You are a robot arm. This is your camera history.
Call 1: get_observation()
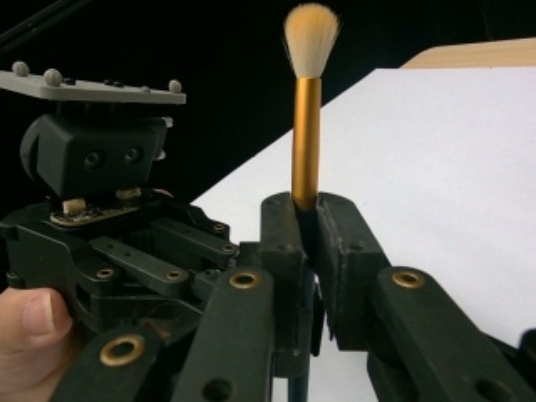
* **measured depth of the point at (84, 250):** 5.5 inches
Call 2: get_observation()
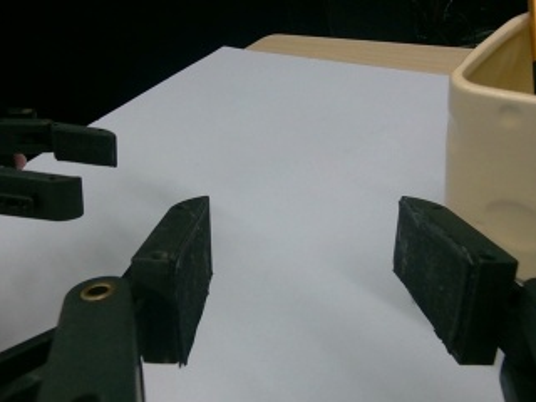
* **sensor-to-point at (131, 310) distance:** 2.4 inches
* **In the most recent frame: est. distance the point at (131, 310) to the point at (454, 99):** 5.9 inches
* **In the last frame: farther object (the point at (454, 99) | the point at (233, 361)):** the point at (233, 361)
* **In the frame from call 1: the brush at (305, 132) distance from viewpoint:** 3.2 inches
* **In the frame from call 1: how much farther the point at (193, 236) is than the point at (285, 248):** 3.7 inches
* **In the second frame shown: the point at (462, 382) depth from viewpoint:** 6.5 inches
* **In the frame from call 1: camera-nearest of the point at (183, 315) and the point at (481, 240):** the point at (183, 315)
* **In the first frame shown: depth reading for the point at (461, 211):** 10.3 inches
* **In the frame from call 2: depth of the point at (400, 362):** 7.1 inches
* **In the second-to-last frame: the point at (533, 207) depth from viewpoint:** 9.2 inches
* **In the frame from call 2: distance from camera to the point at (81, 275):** 11.8 inches
